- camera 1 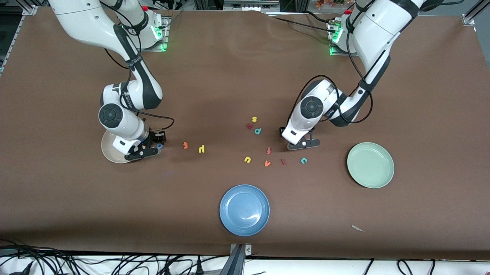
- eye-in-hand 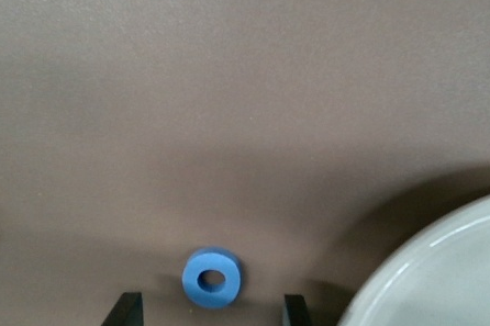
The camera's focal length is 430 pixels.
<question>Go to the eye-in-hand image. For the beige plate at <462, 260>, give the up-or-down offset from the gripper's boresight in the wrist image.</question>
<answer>Nudge it 0.7 inches up.</answer>
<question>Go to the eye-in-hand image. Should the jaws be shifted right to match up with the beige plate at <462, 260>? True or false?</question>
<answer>true</answer>
